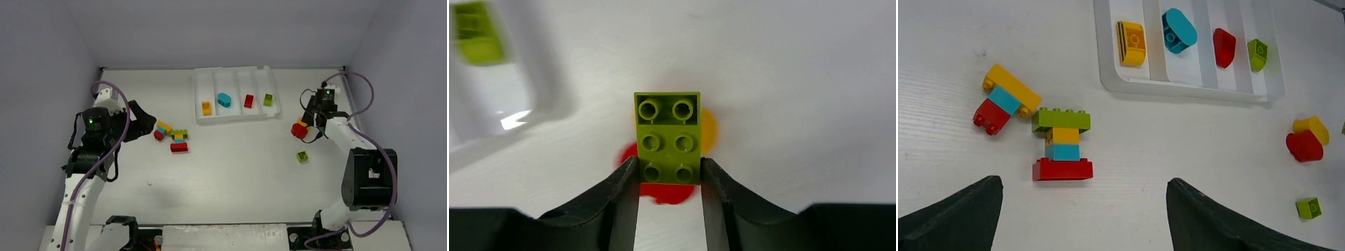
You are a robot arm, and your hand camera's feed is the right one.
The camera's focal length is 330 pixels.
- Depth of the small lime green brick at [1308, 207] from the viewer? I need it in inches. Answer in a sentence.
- In camera coordinates, the small lime green brick at [1308, 207] has a depth of 21.9 in.
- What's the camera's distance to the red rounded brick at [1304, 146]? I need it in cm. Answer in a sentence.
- From the viewpoint of this photo, the red rounded brick at [1304, 146] is 57.4 cm away.
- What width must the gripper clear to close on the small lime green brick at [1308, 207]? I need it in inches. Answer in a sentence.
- The physical width of the small lime green brick at [1308, 207] comes out to 1.4 in.
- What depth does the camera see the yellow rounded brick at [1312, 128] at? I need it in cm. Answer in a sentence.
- The camera sees the yellow rounded brick at [1312, 128] at a depth of 58.3 cm.
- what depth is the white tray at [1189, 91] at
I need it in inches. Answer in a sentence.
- The white tray at [1189, 91] lies at roughly 18.5 in from the camera.
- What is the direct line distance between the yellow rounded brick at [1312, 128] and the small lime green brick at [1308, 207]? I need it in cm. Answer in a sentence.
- The straight-line distance between the yellow rounded brick at [1312, 128] and the small lime green brick at [1308, 207] is 14.3 cm.
